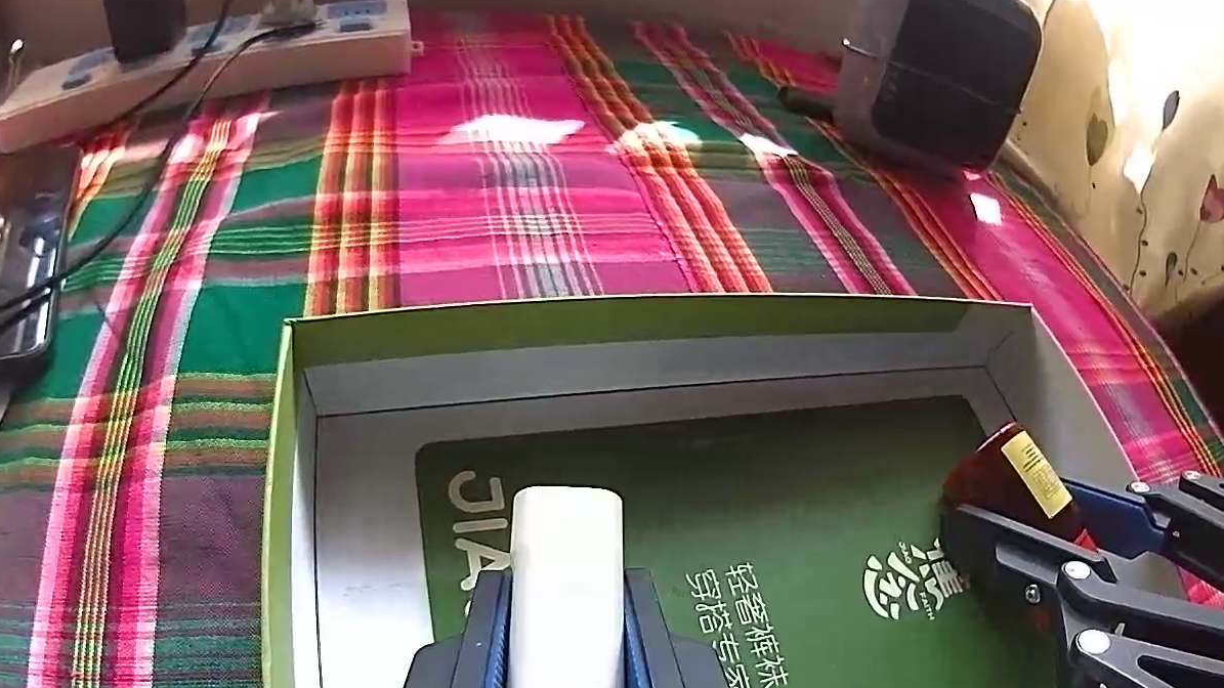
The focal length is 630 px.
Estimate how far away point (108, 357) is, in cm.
16.0
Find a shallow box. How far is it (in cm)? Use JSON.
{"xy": [642, 356], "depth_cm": 16.1}
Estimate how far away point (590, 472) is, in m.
0.16
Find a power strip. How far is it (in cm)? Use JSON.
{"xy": [212, 65], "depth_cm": 25.1}
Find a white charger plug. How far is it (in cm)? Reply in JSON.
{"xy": [565, 587], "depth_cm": 10.4}
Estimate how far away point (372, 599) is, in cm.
13.1
